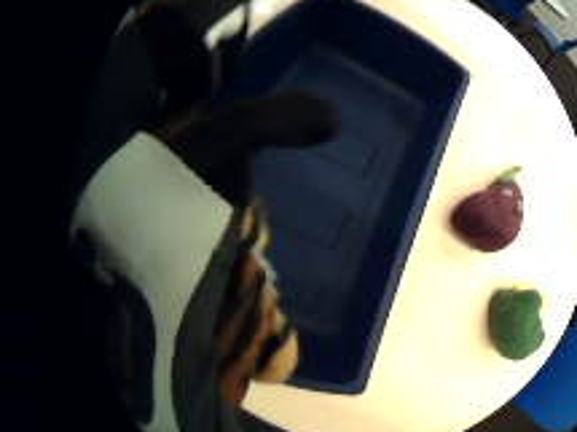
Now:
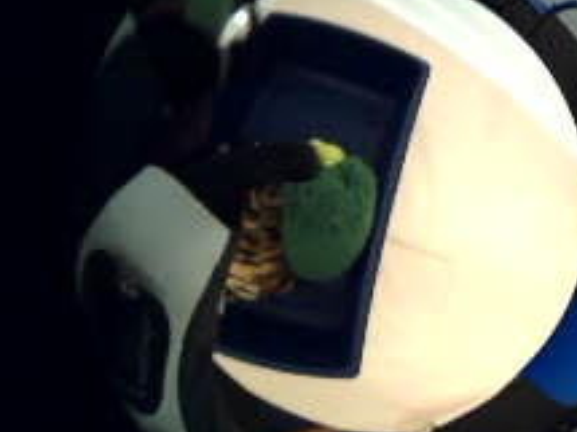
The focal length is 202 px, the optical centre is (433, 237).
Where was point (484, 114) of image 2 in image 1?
[506, 132]
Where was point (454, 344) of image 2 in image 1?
[460, 362]
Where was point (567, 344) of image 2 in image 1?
[561, 369]
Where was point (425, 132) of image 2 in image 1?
[457, 140]
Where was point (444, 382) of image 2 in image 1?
[445, 401]
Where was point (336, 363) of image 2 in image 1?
[341, 378]
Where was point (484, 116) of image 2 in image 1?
[506, 135]
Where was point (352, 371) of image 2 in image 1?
[359, 387]
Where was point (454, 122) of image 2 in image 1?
[479, 136]
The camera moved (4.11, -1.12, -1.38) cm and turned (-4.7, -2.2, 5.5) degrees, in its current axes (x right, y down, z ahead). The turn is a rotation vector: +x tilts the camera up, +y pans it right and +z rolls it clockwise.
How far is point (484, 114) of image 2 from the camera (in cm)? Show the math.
Same point in image 1: (506, 132)
Lens distortion: too large to triangulate
Depth by eye ≈ 38.3 cm
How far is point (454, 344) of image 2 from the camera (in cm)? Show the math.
Same point in image 1: (460, 362)
Lens distortion: too large to triangulate
Depth by eye ≈ 34.7 cm
